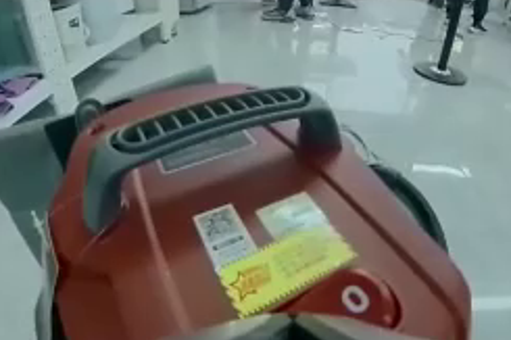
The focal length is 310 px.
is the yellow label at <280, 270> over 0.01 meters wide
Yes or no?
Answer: yes
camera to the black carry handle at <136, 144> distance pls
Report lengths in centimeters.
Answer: 11.8 centimeters
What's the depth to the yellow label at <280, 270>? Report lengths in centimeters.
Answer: 12.6 centimeters
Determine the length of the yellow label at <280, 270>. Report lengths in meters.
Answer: 0.054 meters
